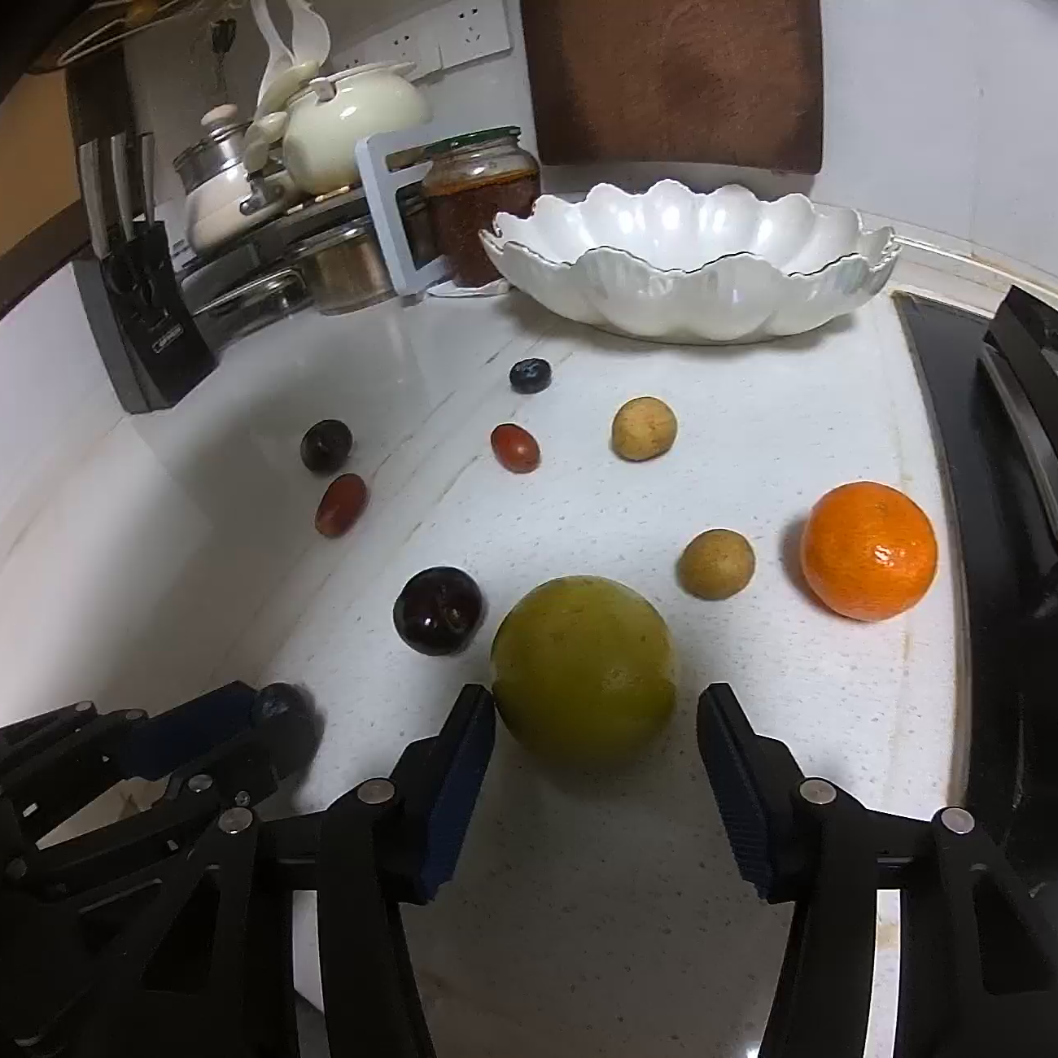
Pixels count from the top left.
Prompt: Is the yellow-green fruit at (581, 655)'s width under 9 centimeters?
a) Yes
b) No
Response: a

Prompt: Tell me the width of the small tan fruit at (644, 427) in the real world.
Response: 2.6 centimeters

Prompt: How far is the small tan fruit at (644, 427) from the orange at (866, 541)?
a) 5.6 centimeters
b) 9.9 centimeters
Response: b

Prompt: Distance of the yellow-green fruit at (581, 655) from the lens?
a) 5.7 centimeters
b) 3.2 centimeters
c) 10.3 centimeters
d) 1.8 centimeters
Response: c

